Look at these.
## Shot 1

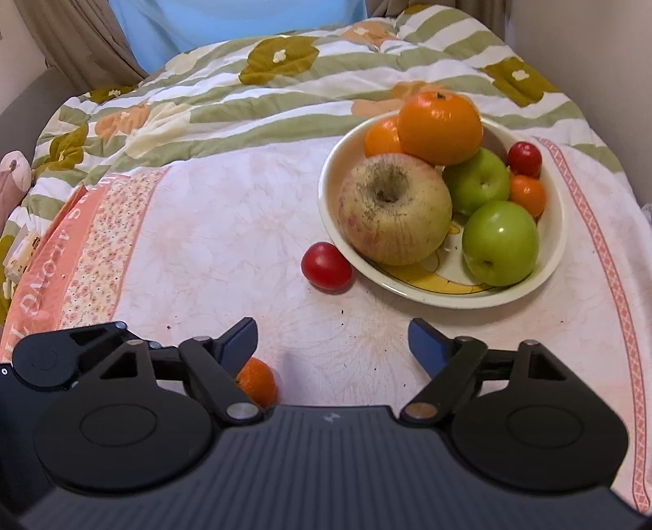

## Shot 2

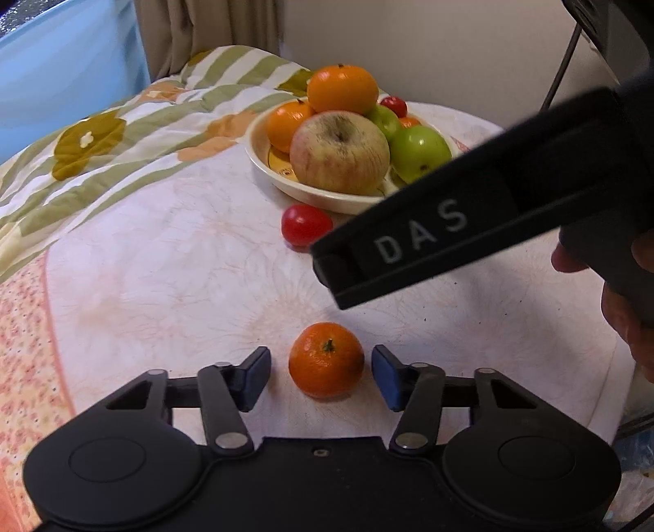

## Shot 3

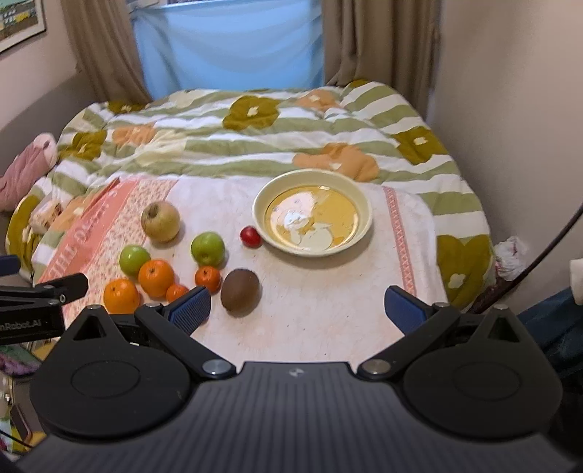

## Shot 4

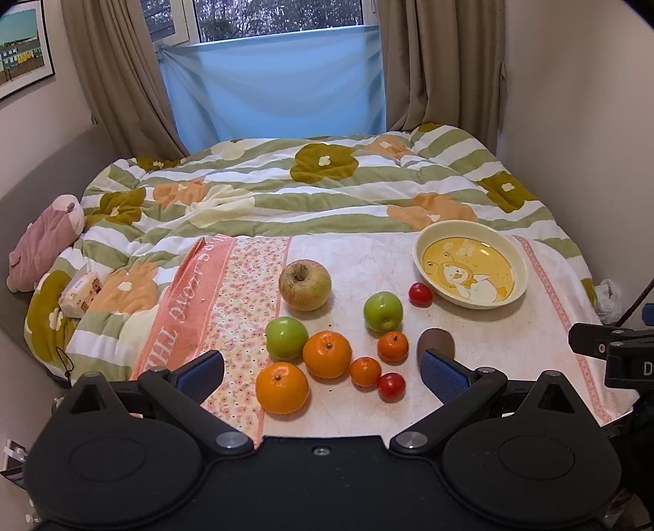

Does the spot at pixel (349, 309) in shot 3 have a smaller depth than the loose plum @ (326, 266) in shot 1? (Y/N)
N
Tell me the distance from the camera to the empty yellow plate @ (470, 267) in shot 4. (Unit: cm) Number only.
46.3
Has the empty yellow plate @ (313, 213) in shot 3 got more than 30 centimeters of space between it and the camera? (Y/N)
Y
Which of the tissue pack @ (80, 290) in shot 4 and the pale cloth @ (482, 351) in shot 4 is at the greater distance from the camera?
tissue pack
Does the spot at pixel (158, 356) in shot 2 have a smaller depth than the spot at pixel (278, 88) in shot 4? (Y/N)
Y
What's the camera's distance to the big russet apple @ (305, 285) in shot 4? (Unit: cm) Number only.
40.2
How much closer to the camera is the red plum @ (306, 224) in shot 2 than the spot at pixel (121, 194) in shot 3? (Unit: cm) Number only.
33.6
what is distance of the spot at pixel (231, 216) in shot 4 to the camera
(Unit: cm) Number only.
95.8
